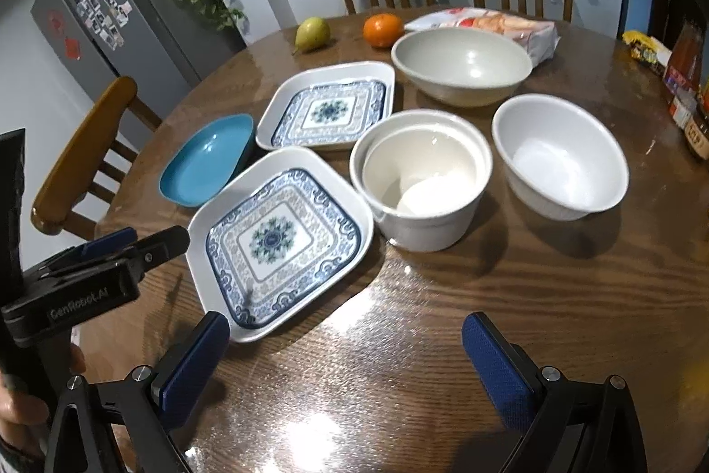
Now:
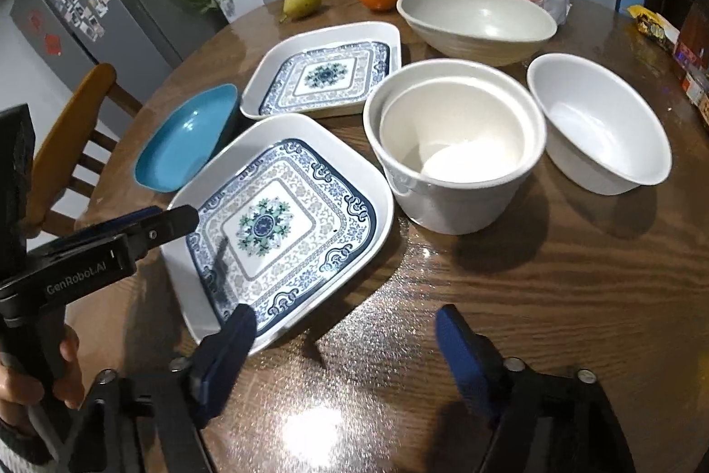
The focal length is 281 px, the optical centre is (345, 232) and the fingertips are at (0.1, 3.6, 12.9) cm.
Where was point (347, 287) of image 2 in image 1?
[334, 290]
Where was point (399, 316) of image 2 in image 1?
[374, 314]
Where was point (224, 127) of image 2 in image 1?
[242, 153]
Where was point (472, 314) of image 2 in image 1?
[435, 316]
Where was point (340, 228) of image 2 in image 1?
[333, 244]
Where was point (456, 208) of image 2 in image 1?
[422, 231]
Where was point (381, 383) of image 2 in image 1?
[358, 367]
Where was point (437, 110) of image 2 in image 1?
[415, 151]
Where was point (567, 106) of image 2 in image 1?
[538, 141]
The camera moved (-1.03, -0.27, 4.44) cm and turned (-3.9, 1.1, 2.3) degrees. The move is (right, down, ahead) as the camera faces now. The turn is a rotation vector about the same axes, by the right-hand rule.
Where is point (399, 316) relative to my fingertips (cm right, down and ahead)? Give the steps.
Match in image 1: (374, 314)
Lens distortion: small
Without the rotation = (374, 314) rotated by (3.9, -1.1, -2.3) degrees = (371, 292)
Parallax in x = 371 - 399 = -28 px
Pixels from centre = 371 - 345 = 26 px
Depth = (focal length * move right - pixels from centre * move ahead) / parallax = (281 * (-1.03) - 26 * 4.44) / (-28) = (-289.43 - 115.44) / (-28) = -404.87 / (-28) = 14.5 cm
Right of the camera ~ 2.9 cm
Down from the camera ~ 4.5 cm
Offset = (right, down, depth) - fingertips = (2.9, 4.5, 14.5) - (0.1, 3.6, 12.9) = (2.8, 0.9, 1.6) cm
Would the fingertips close on that exact spot? maybe
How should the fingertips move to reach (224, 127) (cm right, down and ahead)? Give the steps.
Match in image 1: (242, 153)
Lens distortion: too large to triangulate
Depth by eye ~ 21.1 cm
Right of the camera ~ -10.3 cm
Down from the camera ~ -8.9 cm
Offset = (right, down, depth) - fingertips = (-10.3, -8.9, 21.1) - (0.1, 3.6, 12.9) = (-10.4, -12.5, 8.2) cm
Would the fingertips close on that exact spot? no
